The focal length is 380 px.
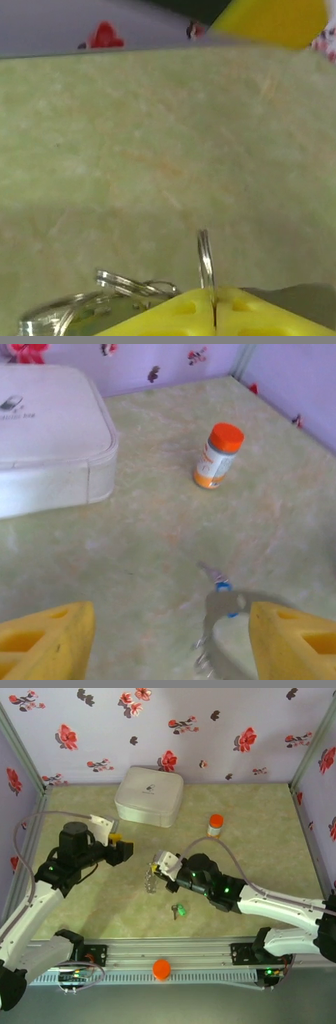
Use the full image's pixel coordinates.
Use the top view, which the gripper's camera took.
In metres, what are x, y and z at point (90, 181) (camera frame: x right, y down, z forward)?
(-0.080, 0.013, 0.403)

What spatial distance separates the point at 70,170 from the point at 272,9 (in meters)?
0.341

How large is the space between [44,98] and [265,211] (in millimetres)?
304

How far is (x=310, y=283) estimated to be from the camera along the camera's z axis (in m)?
0.351

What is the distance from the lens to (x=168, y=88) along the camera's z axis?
21.42 inches

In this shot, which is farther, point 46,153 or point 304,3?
point 46,153

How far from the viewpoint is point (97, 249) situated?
0.348 m

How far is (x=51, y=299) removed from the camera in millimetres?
311

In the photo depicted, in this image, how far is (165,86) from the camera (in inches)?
21.52

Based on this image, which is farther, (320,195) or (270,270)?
(320,195)

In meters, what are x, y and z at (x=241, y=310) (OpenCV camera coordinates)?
(0.016, 0.030, 0.080)

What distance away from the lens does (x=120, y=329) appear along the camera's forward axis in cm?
7.3

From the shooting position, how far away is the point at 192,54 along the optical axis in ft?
2.052

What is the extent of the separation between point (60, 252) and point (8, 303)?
5.6cm

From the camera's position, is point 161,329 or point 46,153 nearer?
point 161,329

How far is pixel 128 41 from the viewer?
2.271ft
